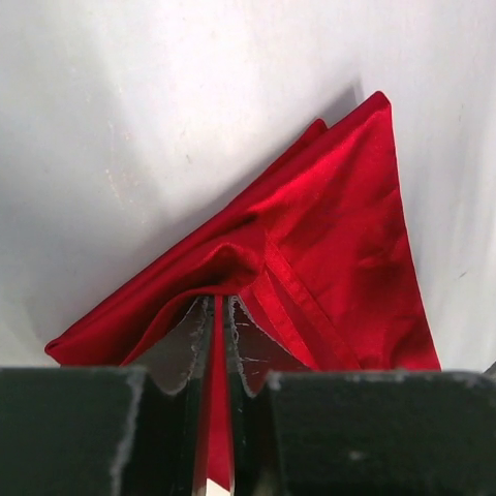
Prompt: How far does the napkin located at (332, 238) sit from the gripper fingertips in centimetres? Answer in JSON.
Response: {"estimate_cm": 7}

